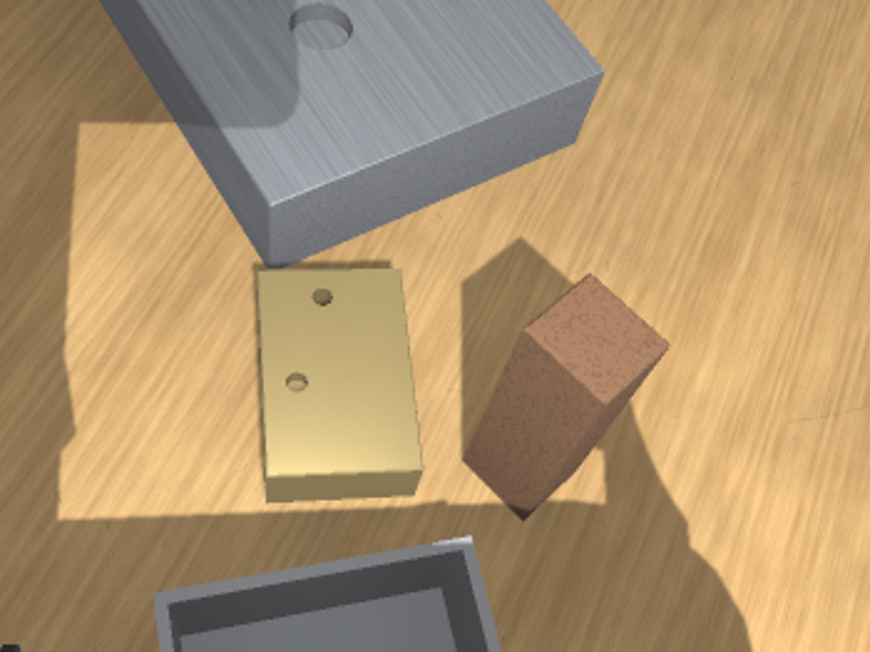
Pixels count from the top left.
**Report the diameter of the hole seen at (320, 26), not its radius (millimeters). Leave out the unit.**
20

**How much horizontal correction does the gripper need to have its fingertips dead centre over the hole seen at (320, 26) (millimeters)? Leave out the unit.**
229

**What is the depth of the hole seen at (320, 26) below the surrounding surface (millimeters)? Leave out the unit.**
7

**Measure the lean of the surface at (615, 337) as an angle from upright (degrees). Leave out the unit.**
90

